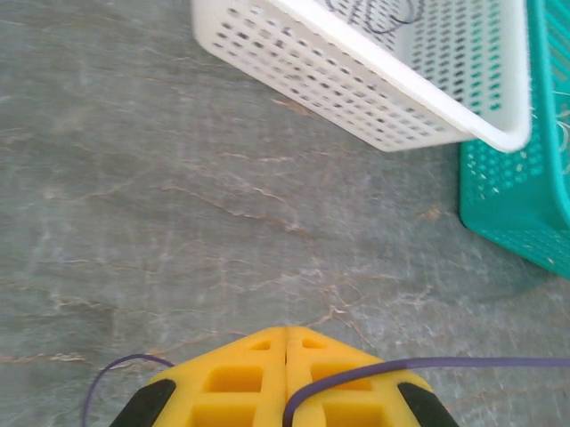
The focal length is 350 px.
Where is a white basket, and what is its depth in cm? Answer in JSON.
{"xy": [375, 92], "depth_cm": 22.2}
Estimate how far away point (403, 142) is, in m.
0.281
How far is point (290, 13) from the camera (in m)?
0.165
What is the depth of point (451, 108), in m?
0.200
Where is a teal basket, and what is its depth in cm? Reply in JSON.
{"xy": [515, 195], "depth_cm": 28.3}
